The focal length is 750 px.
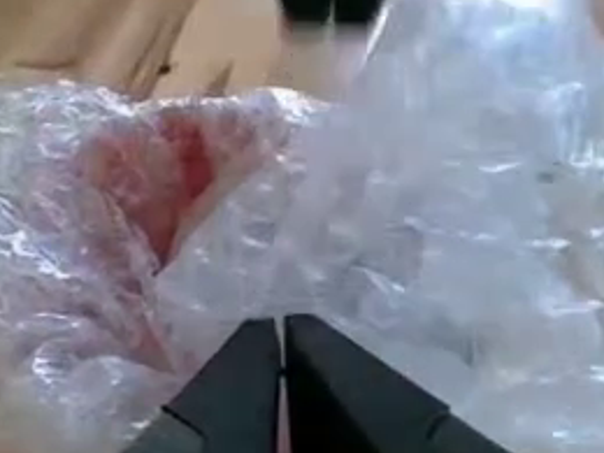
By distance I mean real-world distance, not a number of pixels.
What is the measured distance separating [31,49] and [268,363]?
1.045 ft

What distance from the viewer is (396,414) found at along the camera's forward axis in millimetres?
74

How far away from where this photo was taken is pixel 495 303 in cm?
13.6

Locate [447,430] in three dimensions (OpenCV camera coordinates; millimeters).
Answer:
(13, 19, 71)

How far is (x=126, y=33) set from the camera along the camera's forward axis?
0.379 metres

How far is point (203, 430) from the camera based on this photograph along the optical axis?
2.73 inches

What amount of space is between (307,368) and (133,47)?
315mm

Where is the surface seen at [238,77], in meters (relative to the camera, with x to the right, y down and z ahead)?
(-0.031, -0.071, 0.360)

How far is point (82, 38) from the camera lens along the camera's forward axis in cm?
37.3

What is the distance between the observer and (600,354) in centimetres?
13.9

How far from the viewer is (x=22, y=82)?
0.338 meters

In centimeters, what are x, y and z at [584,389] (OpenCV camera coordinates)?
(4.7, 2.7, 13.4)

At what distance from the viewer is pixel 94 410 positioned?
12.4 cm

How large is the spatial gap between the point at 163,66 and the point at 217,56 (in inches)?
1.11

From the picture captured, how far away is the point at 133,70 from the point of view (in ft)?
1.163
